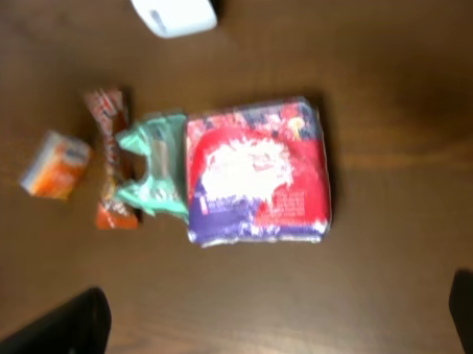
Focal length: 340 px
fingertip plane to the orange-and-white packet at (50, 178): 28.1 cm.
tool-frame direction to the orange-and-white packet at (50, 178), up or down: Down.
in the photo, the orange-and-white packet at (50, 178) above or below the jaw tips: Above.
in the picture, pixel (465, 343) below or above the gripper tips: Below.
